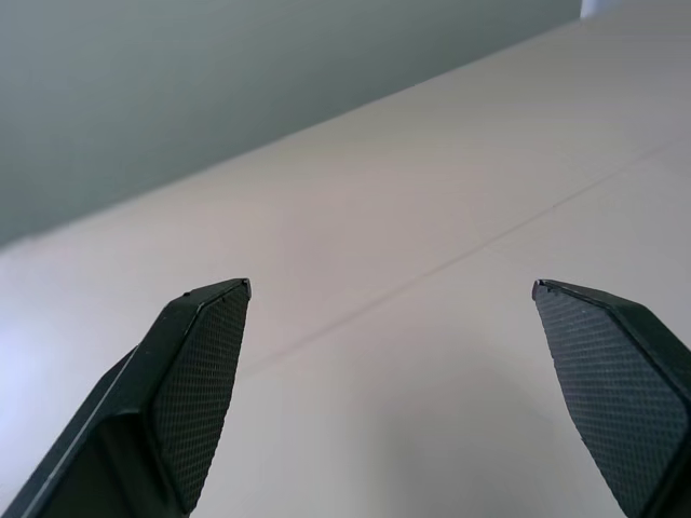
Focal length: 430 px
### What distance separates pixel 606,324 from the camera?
2.9in

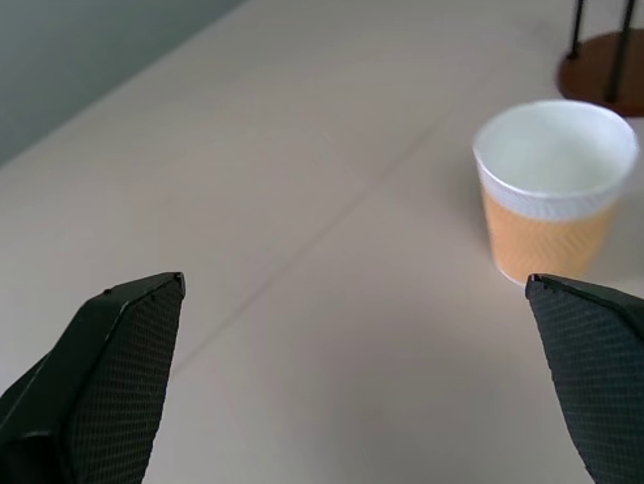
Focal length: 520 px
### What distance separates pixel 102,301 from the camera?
3.0in

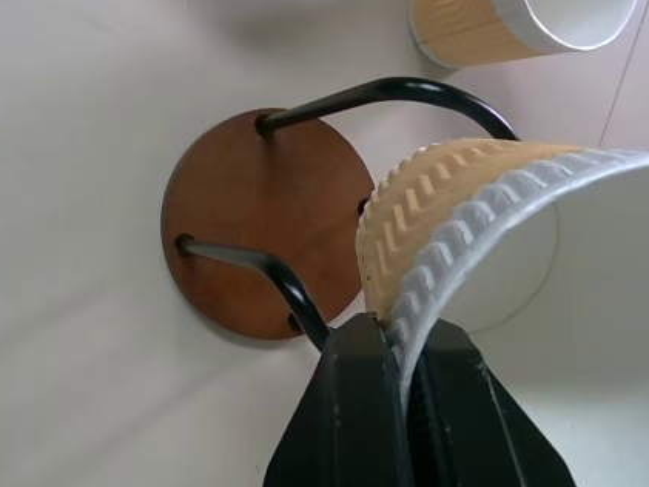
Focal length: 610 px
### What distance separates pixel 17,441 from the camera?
9.5in

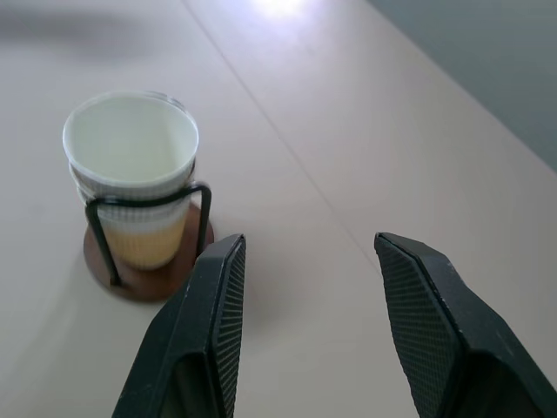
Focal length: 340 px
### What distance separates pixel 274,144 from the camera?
15.7in

